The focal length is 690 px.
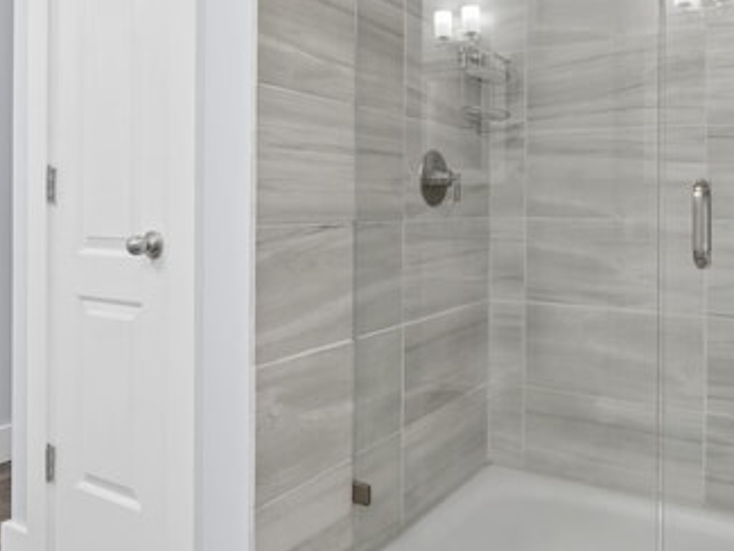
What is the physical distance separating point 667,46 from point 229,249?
107 cm

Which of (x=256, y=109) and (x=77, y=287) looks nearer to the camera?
(x=256, y=109)

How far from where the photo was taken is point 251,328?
154 cm

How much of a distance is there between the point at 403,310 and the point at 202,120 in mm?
705

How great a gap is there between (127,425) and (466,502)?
876mm

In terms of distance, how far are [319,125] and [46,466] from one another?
1173 millimetres

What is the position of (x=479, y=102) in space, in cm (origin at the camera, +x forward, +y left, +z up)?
(173, -29, 45)

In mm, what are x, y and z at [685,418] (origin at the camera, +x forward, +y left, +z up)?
(1566, -730, -326)

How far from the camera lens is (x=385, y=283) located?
6.06 feet

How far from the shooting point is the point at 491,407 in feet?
6.01

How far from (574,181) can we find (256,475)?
0.99 m

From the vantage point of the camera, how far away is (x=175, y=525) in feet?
5.52

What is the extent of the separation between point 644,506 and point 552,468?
24 centimetres

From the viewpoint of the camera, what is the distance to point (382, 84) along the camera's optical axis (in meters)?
1.78

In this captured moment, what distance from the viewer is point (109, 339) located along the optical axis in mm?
1815

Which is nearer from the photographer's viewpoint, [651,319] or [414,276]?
[651,319]

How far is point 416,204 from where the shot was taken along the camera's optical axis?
1.83 metres

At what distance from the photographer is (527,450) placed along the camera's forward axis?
5.87 ft

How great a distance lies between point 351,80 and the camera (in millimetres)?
1743

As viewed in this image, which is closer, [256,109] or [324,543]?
[256,109]

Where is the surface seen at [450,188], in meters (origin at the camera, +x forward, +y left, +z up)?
(1.79, -0.22, 0.23)
